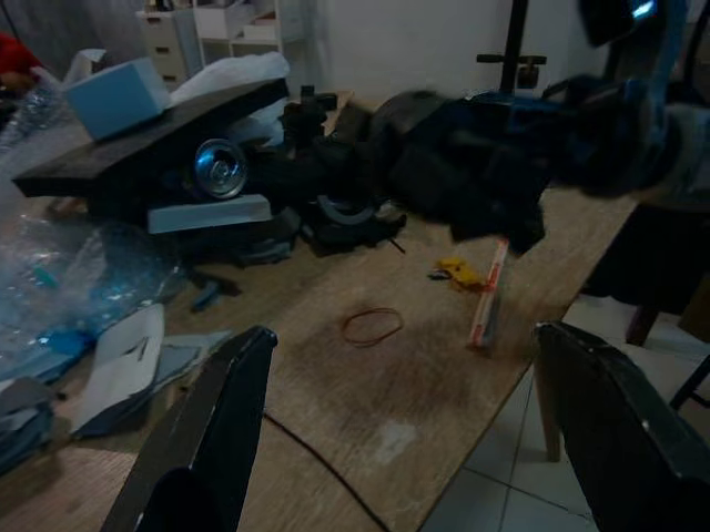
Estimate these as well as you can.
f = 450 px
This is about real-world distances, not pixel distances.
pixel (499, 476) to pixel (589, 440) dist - 917 mm.
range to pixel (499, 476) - 886 mm.
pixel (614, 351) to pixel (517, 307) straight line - 249 mm.
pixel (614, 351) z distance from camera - 89 mm.
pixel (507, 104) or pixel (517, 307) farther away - Pixel (517, 307).
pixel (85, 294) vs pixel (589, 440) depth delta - 235 mm.
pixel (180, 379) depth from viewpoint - 285 mm.
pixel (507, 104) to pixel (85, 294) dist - 302 mm.
